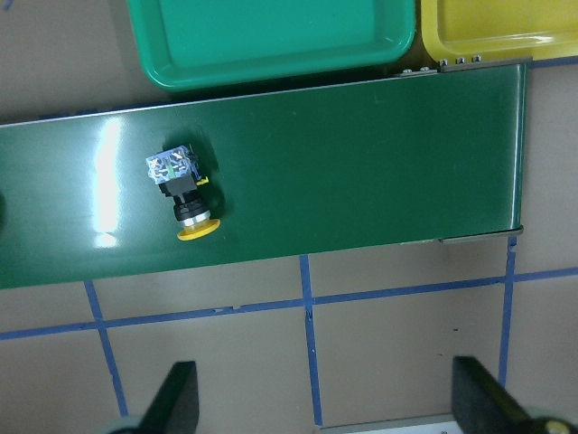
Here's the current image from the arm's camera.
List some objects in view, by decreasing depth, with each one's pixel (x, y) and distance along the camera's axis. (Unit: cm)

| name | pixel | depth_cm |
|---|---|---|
| yellow plastic tray | [451, 29] | 40.2 |
| green plastic tray | [192, 44] | 40.1 |

